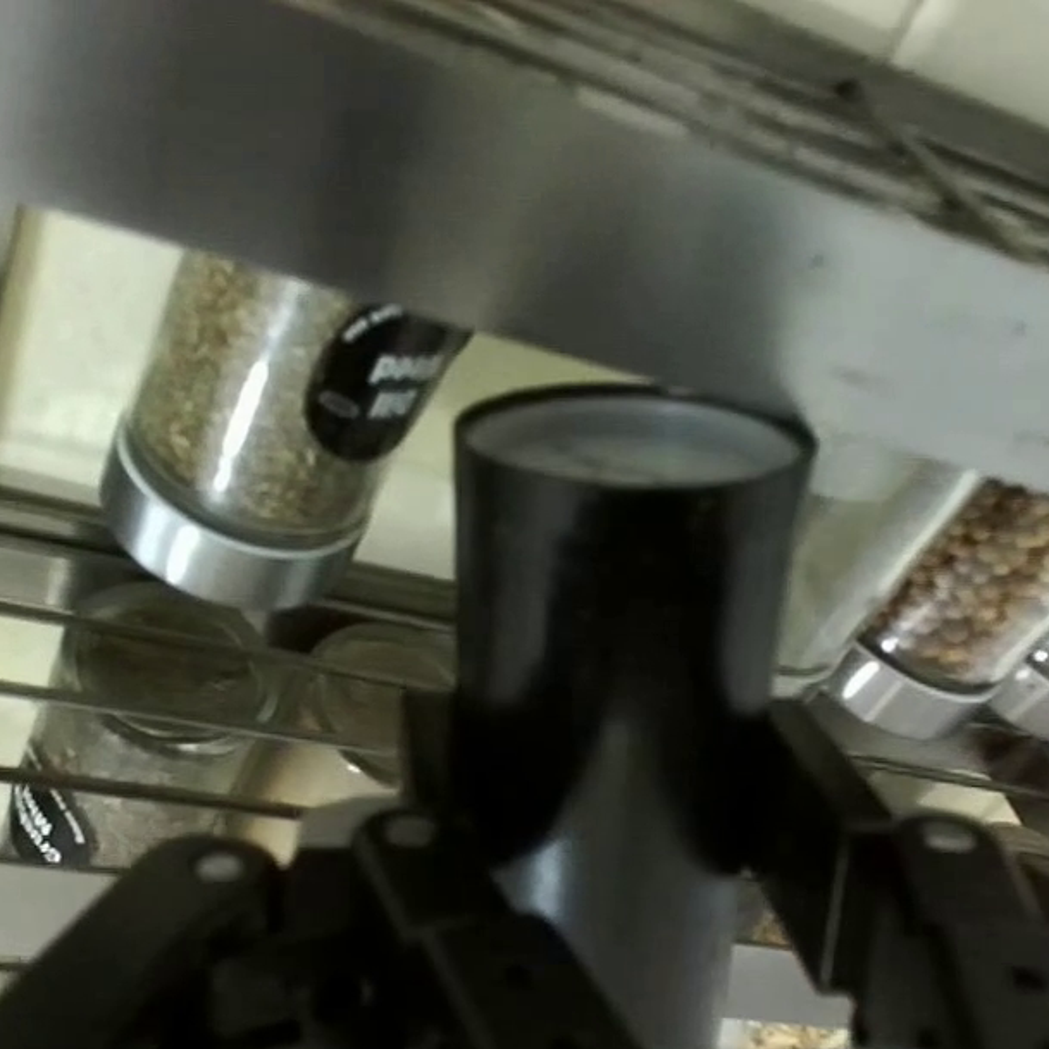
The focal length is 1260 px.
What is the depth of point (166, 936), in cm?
10.6
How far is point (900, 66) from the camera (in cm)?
20.4
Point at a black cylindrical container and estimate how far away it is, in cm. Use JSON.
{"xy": [631, 484], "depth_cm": 13.0}
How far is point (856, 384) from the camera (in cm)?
14.0
